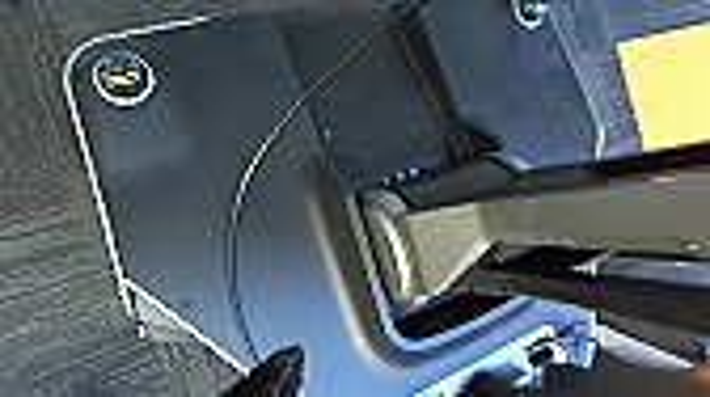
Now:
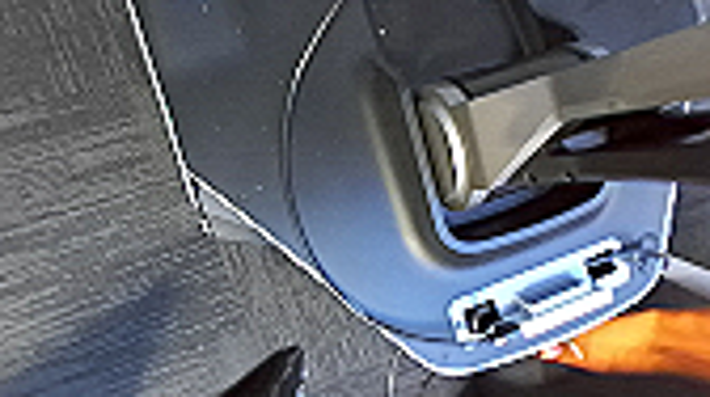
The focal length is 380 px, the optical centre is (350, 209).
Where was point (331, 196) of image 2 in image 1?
[278, 298]
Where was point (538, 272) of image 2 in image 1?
[484, 363]
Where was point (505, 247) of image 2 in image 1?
[450, 340]
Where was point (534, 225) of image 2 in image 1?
[476, 318]
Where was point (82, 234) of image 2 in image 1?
out of view
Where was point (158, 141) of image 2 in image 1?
[92, 230]
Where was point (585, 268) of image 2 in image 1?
[525, 355]
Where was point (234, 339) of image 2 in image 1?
out of view
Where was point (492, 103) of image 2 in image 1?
[430, 220]
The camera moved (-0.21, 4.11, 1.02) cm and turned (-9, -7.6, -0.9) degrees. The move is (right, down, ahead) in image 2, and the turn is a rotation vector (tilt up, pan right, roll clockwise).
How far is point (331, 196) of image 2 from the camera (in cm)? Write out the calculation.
In image 1: (278, 298)
Lens distortion: small
With the camera's turn undone = (278, 298) rotated by (9, 7.6, 0.9) degrees = (330, 235)
Parallax in y = 235 - 196 = 39 px
Pixels from centre = 235 - 209 = 26 px
Depth = (focal length * move down - pixels from centre * move ahead) / parallax = (380 * 4.11 - 26 * 1.02) / 39 = (1561.8 - 26.52) / 39 = 1535.28 / 39 = 39.4 cm
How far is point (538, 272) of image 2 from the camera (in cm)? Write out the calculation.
In image 1: (484, 363)
Lens distortion: small
With the camera's turn undone = (484, 363) rotated by (9, 7.6, 0.9) degrees = (533, 306)
Parallax in y = 306 - 272 = 34 px
Pixels from centre = 306 - 209 = 97 px
Depth = (focal length * move down - pixels from centre * move ahead) / parallax = (380 * 4.11 - 97 * 1.02) / 34 = (1561.8 - 98.94) / 34 = 1462.86 / 34 = 43.0 cm
